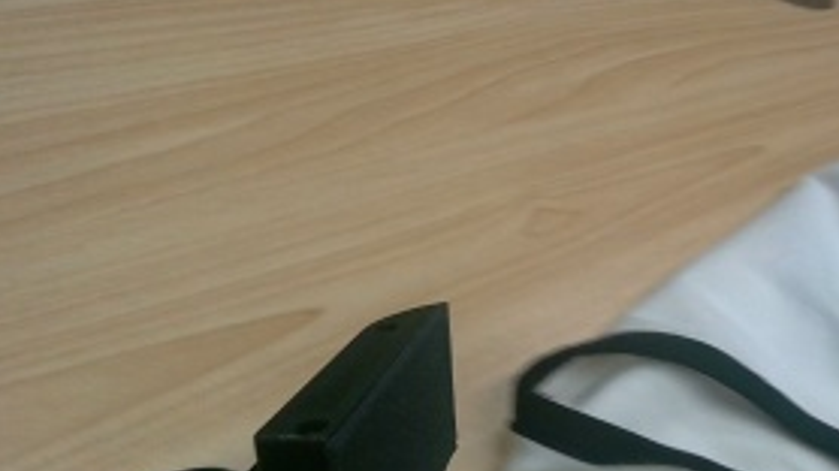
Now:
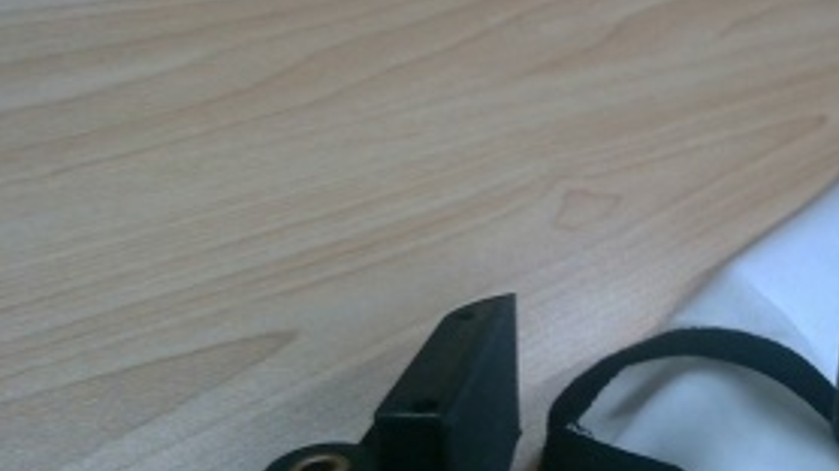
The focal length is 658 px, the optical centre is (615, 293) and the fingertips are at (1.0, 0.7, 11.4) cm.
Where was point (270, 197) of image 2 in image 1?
[305, 216]
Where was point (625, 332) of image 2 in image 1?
[582, 313]
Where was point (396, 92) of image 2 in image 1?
[402, 139]
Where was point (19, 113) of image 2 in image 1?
[128, 163]
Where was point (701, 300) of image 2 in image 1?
[643, 302]
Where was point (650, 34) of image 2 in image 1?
[613, 87]
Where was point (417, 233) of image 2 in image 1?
[417, 240]
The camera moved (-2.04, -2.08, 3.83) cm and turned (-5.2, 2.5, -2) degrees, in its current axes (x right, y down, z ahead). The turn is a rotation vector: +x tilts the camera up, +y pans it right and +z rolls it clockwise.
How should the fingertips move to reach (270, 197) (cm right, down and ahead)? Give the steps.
Same point in image 1: (305, 216)
Lens distortion: small
Corrected for the turn = (305, 216) rotated by (5.2, -2.5, 2) degrees = (268, 140)
Parallax in y = 140 - 197 = -57 px
Pixels from centre = 140 - 293 = -153 px
Depth = (focal length * move down - pixels from centre * move ahead) / parallax = (658 * (-2.08) - (-153) * 3.83) / (-57) = (-1368.64 - (-585.99)) / (-57) = -782.65 / (-57) = 13.7 cm
Right of the camera = (x - centre x) * depth / focal length = (270 - 615) * 13.7 / 658 = -7.2 cm
Down from the camera = (y - centre y) * depth / focal length = (197 - 293) * 13.7 / 658 = -2.0 cm
Offset = (right, down, depth) - fingertips = (-7.2, -2.0, 13.7) - (1.0, 0.7, 11.4) = (-8.2, -2.7, 2.3) cm
Is that point where the fingertips would close? no
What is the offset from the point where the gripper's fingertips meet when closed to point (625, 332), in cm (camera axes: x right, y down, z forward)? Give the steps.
Same point in image 1: (582, 313)
Lens distortion: small
Corrected for the turn = (582, 313) rotated by (5.2, -2.5, 2) degrees = (553, 252)
Parallax in y = 252 - 332 = -80 px
Pixels from centre = 252 - 293 = -41 px
Depth = (focal length * move down - pixels from centre * move ahead) / parallax = (658 * (-2.08) - (-41) * 3.83) / (-80) = (-1368.64 - (-157.03)) / (-80) = -1211.61 / (-80) = 15.1 cm
Right of the camera = (x - centre x) * depth / focal length = (625 - 615) * 15.1 / 658 = 0.2 cm
Down from the camera = (y - centre y) * depth / focal length = (332 - 293) * 15.1 / 658 = 0.9 cm
Offset = (right, down, depth) - fingertips = (0.2, 0.9, 15.1) - (1.0, 0.7, 11.4) = (-0.8, 0.2, 3.7) cm
Is that point where the fingertips would close? no
